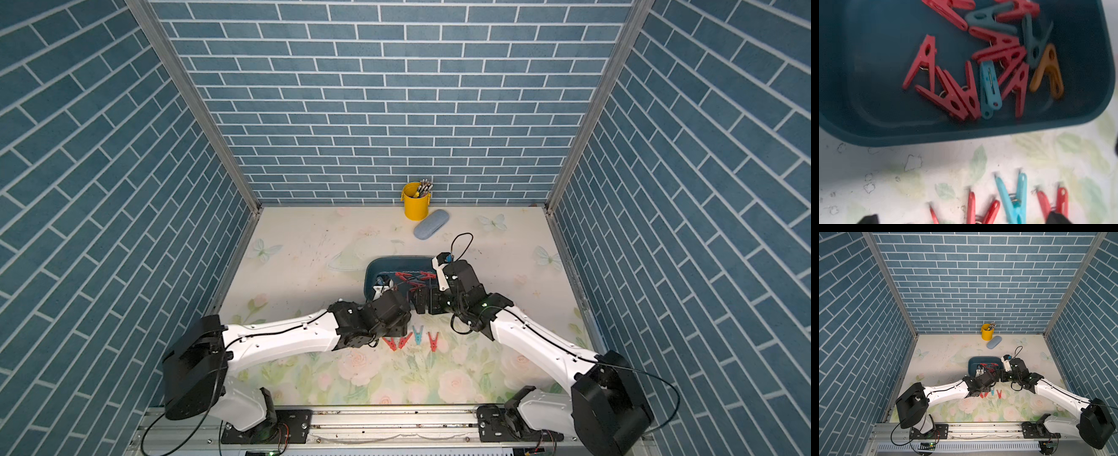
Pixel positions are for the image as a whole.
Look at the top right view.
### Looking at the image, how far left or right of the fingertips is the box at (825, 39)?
10.7 centimeters left.

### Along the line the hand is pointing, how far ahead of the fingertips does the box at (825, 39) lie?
10.2 centimeters.

